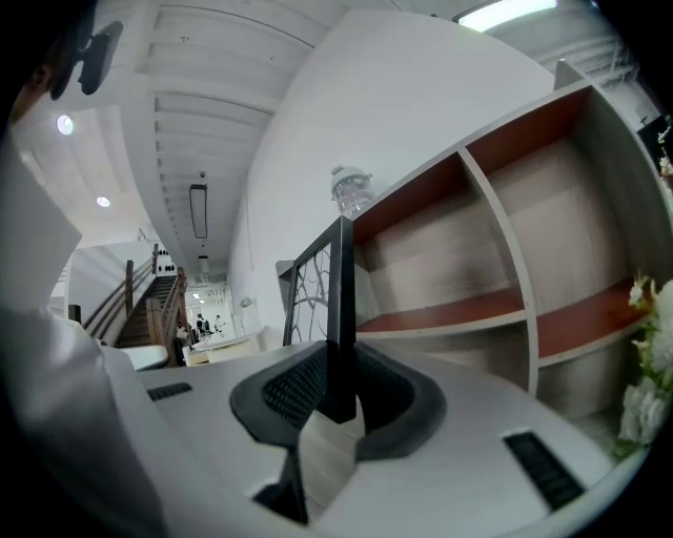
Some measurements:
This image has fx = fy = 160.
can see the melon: no
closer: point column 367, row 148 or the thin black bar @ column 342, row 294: the thin black bar @ column 342, row 294
